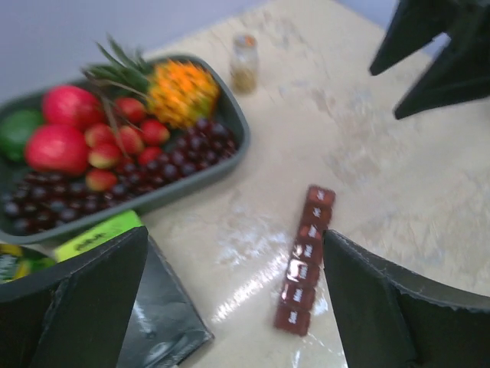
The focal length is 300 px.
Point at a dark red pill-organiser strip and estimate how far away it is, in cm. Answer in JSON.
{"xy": [296, 299], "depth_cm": 35.2}
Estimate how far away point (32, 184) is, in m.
0.390
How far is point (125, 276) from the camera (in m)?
0.121
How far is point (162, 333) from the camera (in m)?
0.303
